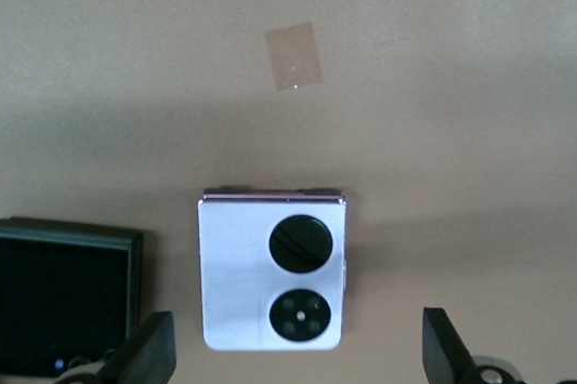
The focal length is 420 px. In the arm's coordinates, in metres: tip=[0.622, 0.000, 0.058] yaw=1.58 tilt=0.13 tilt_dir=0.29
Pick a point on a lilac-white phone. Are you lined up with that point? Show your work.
Lilac-white phone: at (272, 269)
Where the gripper would land: (303, 261)
Error right in the image ≈ -0.016 m
Error up in the image ≈ -0.005 m
Image right, in the arm's axes = (cos(yaw), sin(yaw)) = (cos(1.58), sin(1.58)) = (-0.009, 1.000)
Image up, in the arm's axes = (-sin(yaw), cos(yaw)) = (-1.000, -0.009)
Move = error right · image right + error up · image up = -0.016 · (-0.009, 1.000) + (-0.005) · (-1.000, -0.009) = (0.005, -0.016) m
Target = tip + move = (0.622, 0.000) + (0.005, -0.016) = (0.627, -0.016) m
Distance to move = √(0.005² + (-0.016)²) = 0.017 m
Lined up (within 0.02 m)? 0.017 < 0.02, so yes
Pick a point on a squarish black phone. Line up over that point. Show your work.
Squarish black phone: at (60, 293)
Where the gripper would land: (303, 261)
Error right in the image ≈ -0.126 m
Error up in the image ≈ -0.015 m
Image right, in the arm's axes = (cos(yaw), sin(yaw)) = (cos(1.58), sin(1.58)) = (-0.009, 1.000)
Image up, in the arm's axes = (-sin(yaw), cos(yaw)) = (-1.000, -0.009)
Move = error right · image right + error up · image up = -0.126 · (-0.009, 1.000) + (-0.015) · (-1.000, -0.009) = (0.016, -0.126) m
Target = tip + move = (0.622, 0.000) + (0.016, -0.126) = (0.638, -0.126) m
Distance to move = √(0.016² + (-0.126)²) = 0.127 m
Already lined up (within 0.02 m)? 0.127 ≥ 0.02, so no
